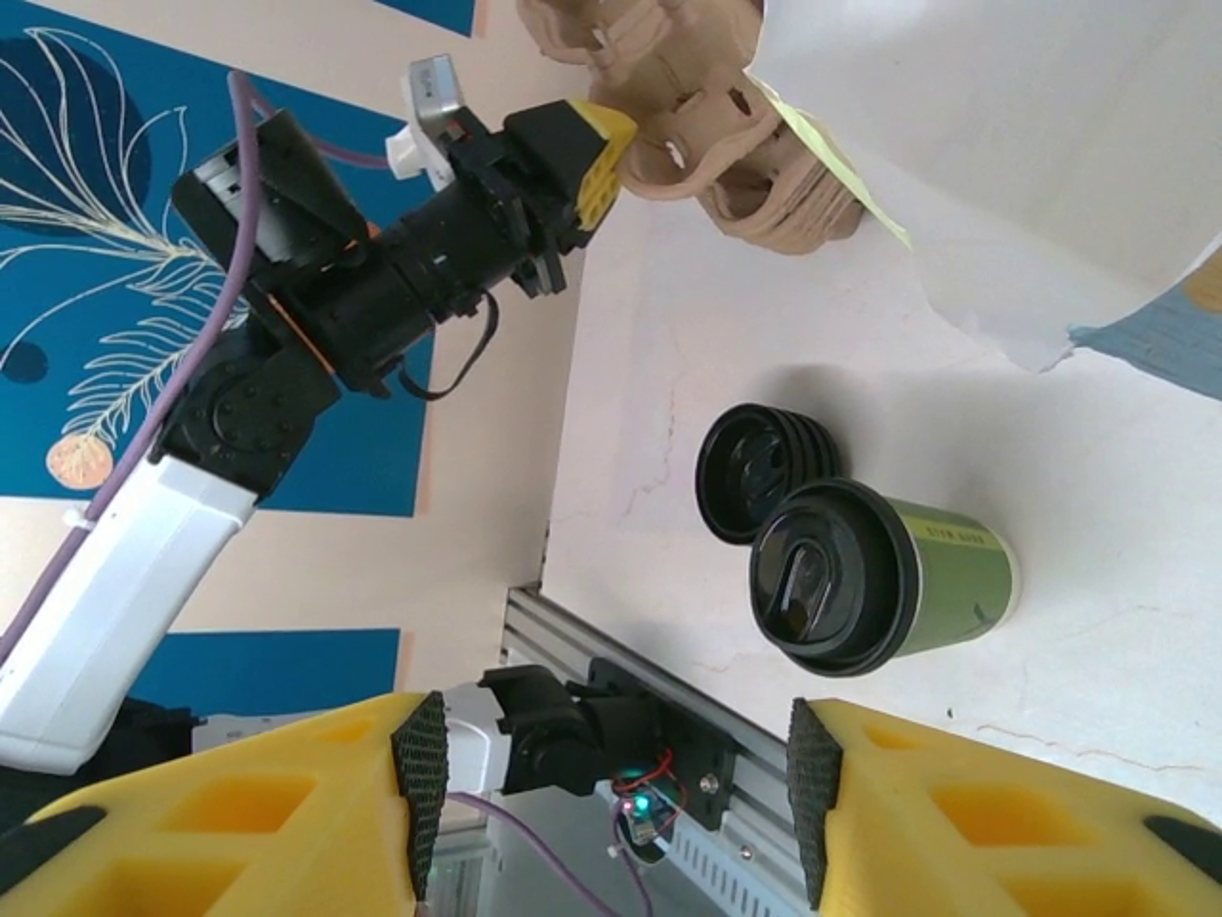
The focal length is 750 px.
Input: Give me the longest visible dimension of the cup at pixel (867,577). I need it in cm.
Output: 12.2
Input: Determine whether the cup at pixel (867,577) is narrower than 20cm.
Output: Yes.
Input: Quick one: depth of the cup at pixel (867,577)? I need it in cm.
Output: 30.7
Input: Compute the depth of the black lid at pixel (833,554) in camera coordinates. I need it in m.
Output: 0.323
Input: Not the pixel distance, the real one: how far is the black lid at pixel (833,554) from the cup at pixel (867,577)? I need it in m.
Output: 0.020
